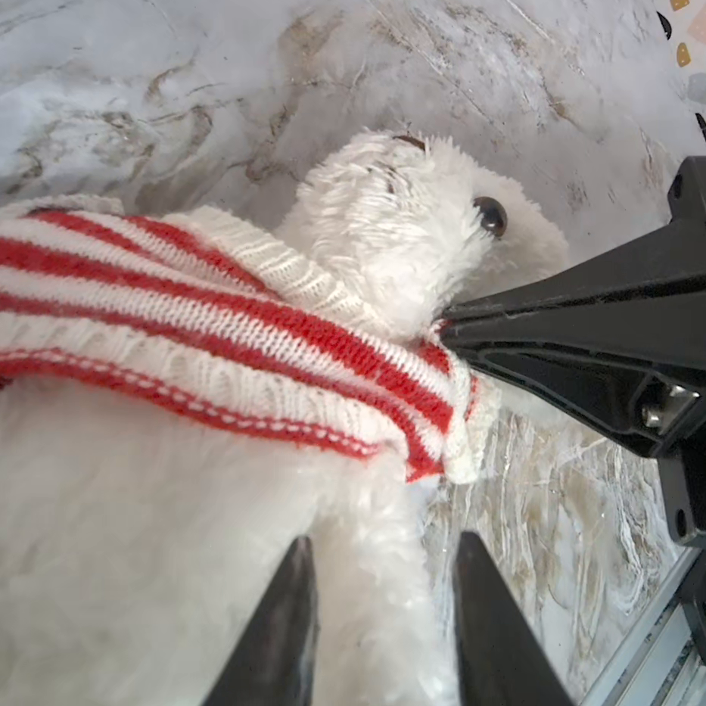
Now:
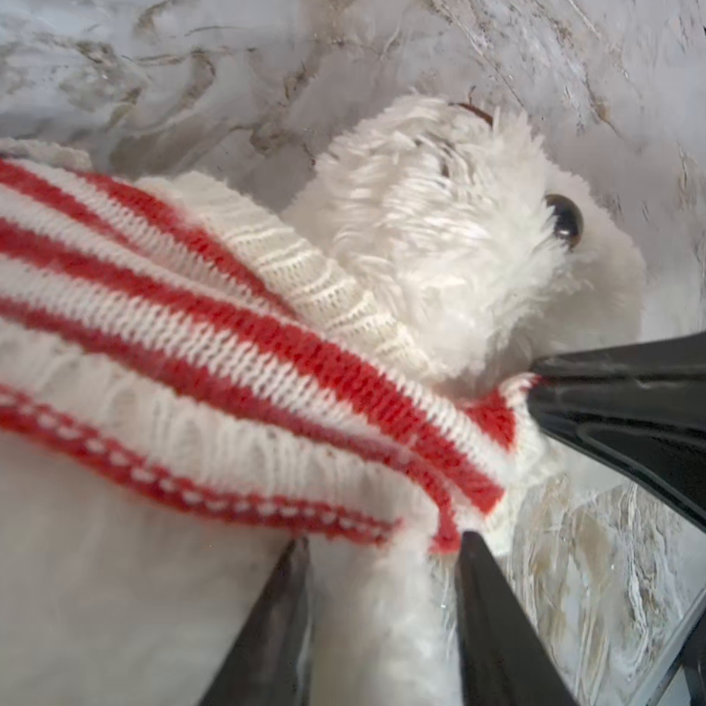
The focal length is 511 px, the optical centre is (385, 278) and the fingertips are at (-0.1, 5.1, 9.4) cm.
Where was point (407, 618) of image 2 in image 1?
[387, 507]
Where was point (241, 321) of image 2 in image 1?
[250, 306]
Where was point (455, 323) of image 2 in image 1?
[408, 300]
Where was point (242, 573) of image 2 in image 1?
[267, 471]
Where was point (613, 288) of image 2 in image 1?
[536, 265]
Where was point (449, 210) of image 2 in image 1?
[395, 217]
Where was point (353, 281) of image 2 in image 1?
[329, 276]
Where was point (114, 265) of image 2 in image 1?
[159, 278]
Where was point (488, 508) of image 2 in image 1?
[445, 426]
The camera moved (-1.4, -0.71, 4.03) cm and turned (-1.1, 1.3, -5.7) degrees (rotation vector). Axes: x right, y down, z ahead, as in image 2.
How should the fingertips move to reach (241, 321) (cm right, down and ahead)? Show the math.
Match in image 1: (250, 306)
Lens distortion: small
Corrected for the turn = (250, 306) rotated by (1.1, -1.3, 5.7) degrees = (236, 282)
Shift in y = 282 - 321 = -39 px
Pixels from centre = 282 - 278 = 4 px
Depth = (focal length × move down - pixels from centre × move ahead) / shift = (511 × (-0.71) - 4 × 4.03) / (-39) = (-362.81 - 16.12) / (-39) = -378.93 / (-39) = 9.7 cm
Right of the camera = (x - centre x) × depth / focal length = (241 - 385) × 9.7 / 511 = -2.7 cm
Down from the camera = (y - centre y) × depth / focal length = (321 - 278) × 9.7 / 511 = 0.8 cm
Offset = (right, down, depth) - fingertips = (-2.7, 0.8, 9.7) - (-0.1, 5.1, 9.4) = (-2.6, -4.3, 0.3) cm
Between the fingers? no
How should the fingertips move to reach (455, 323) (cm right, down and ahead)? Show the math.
Match in image 1: (408, 300)
Lens distortion: small
Corrected for the turn = (408, 300) rotated by (1.1, -1.3, 5.7) degrees = (395, 292)
Shift in x = 395 - 455 = -60 px
Pixels from centre = 395 - 385 = 10 px
Depth = (focal length × move right - pixels from centre × move ahead) / shift = (511 × (-1.4) - 10 × 4.03) / (-60) = (-715.4 - 40.3) / (-60) = -755.7 / (-60) = 12.6 cm
Right of the camera = (x - centre x) × depth / focal length = (455 - 385) × 12.6 / 511 = 1.7 cm
Down from the camera = (y - centre y) × depth / focal length = (323 - 278) × 12.6 / 511 = 1.1 cm
Offset = (right, down, depth) - fingertips = (1.7, 1.1, 12.6) - (-0.1, 5.1, 9.4) = (1.8, -4.0, 3.2) cm
Between the fingers? no
